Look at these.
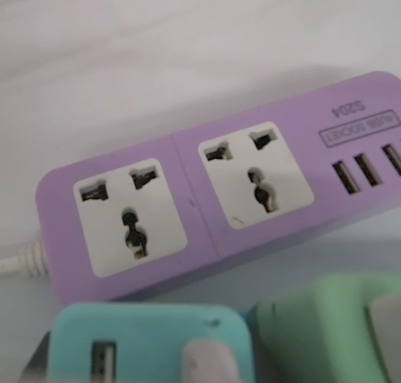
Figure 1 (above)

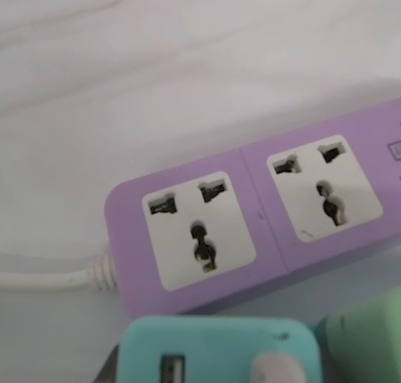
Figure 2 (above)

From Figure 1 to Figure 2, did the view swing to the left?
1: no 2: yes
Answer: 2
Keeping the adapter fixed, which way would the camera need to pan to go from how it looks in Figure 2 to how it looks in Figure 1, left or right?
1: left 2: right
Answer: 2
